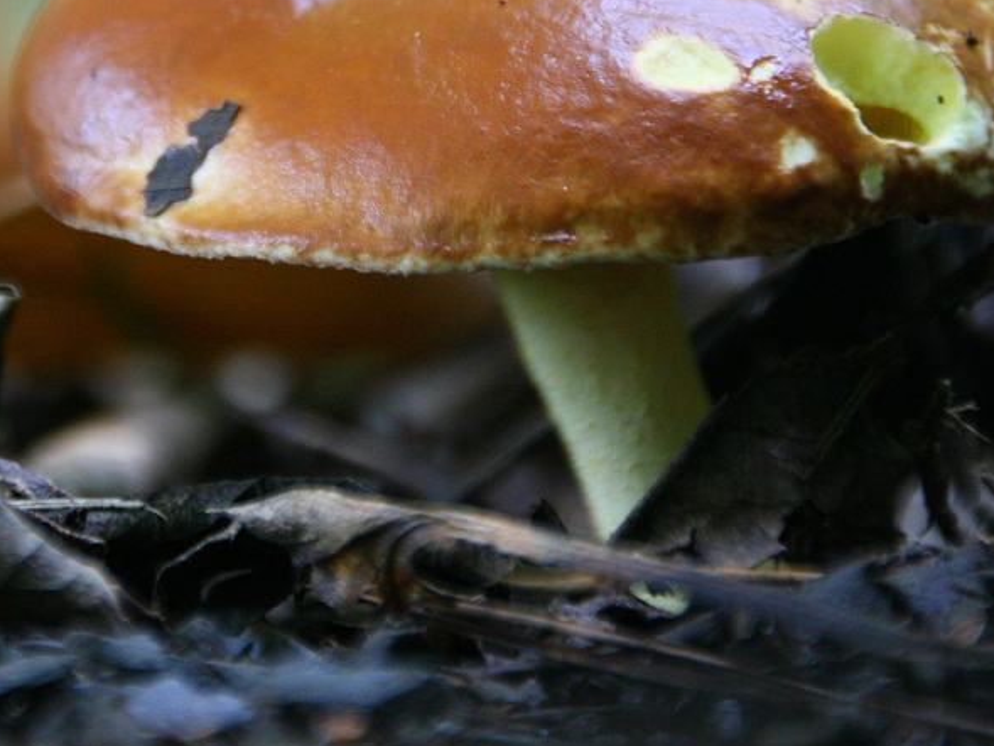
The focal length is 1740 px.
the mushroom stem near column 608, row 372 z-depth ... 14.2 cm
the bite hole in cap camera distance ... 12.1 cm
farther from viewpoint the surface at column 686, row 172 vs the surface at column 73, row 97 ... The surface at column 73, row 97
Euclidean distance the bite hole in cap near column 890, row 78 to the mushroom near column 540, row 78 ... 2.5 cm
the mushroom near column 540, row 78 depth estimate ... 11.7 cm
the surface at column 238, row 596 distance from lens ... 11.7 cm
